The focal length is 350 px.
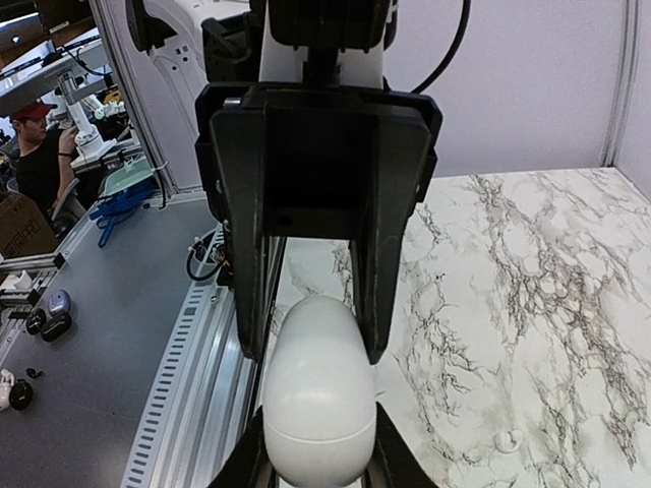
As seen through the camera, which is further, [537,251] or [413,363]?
[537,251]

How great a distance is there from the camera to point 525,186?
559 mm

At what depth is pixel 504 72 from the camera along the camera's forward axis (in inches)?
21.23

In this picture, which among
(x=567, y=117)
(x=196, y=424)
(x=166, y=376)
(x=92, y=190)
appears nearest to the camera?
(x=196, y=424)

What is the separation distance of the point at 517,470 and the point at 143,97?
2.710 ft

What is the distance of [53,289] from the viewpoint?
567 mm

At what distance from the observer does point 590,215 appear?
47.0cm

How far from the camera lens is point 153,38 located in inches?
13.88

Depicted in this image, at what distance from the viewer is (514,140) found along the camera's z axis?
0.623 m

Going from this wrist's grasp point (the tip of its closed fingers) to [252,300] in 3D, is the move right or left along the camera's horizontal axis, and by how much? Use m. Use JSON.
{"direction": "left", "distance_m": 0.018}

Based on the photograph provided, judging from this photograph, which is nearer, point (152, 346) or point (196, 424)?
point (196, 424)

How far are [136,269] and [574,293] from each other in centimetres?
68.4

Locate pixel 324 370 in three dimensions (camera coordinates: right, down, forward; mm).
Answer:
(2, 27, 70)

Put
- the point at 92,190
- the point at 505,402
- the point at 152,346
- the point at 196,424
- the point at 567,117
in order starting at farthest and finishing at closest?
the point at 92,190 > the point at 567,117 > the point at 152,346 > the point at 196,424 > the point at 505,402

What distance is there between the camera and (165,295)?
0.504 metres

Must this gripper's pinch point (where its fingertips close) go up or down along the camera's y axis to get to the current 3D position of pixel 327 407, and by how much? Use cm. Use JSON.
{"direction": "up", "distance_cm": 2.0}

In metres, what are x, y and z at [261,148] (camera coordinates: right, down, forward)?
(-0.018, -0.030, 0.109)

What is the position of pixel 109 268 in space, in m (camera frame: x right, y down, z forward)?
(-0.391, 0.051, 0.583)

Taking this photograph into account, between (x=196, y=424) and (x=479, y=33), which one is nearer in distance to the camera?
(x=196, y=424)

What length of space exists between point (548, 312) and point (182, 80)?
54.3 centimetres

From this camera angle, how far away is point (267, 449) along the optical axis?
0.217 feet

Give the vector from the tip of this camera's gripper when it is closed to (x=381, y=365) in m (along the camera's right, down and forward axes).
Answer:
(0.069, 0.081, 0.265)

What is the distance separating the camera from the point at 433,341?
370mm

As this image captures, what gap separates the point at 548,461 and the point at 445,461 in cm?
10.4

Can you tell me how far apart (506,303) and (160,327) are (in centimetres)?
46.1

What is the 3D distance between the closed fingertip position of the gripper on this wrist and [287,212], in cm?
9.1

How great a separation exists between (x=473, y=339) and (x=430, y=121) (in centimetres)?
30.4
